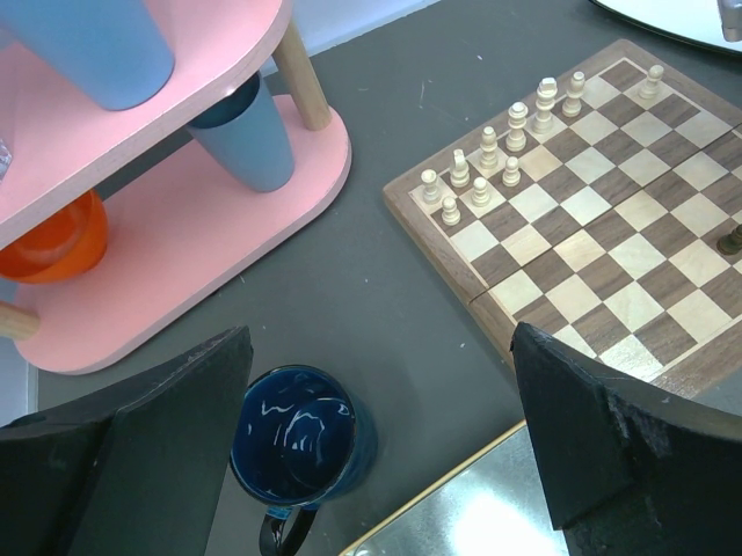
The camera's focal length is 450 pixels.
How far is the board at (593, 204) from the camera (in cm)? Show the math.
True size ≈ 29.5 cm
Opposite edges: (527, 98), (707, 386)
Apparent size = √((707 − 527)² + (386 − 98)²) = 340 px
Depth = focal length × true size / apparent size = 450 × 29.5 / 340 = 39.0 cm
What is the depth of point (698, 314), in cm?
32.4
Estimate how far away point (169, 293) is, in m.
0.430
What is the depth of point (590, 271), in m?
0.353
